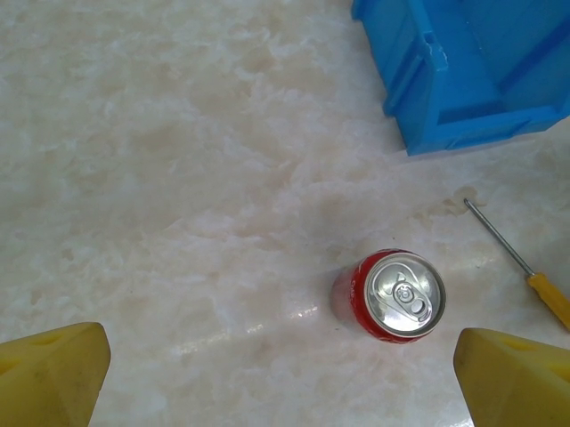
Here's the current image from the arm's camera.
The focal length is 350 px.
The camera sees the can located at (401, 295) at a depth of 22.7 cm.
The z-distance from the camera to point (337, 91) is 40.1 cm.
Looking through the camera, point (255, 209) is about 36.2 cm away.
The camera is separated from point (126, 340) by 32.7 cm.
